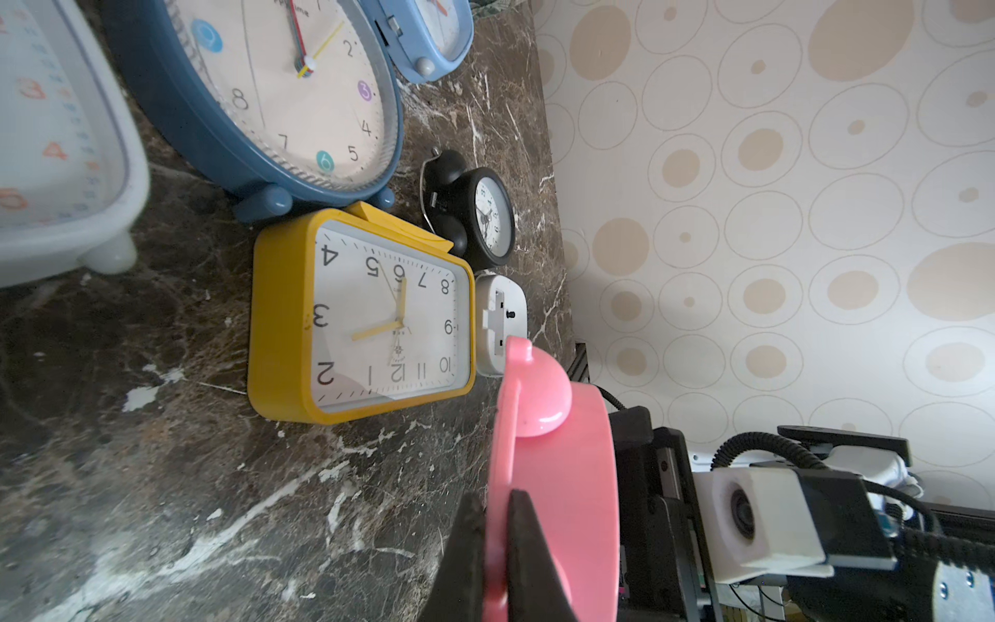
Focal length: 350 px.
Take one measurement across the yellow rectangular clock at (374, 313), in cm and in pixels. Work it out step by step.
Actual span ≈ 14.9 cm
Edge pixels: (251, 313), (473, 313)
Apparent span = 473 - 251 = 222 px
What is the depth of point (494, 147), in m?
0.420
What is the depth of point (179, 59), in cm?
12.1
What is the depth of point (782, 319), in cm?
59.4
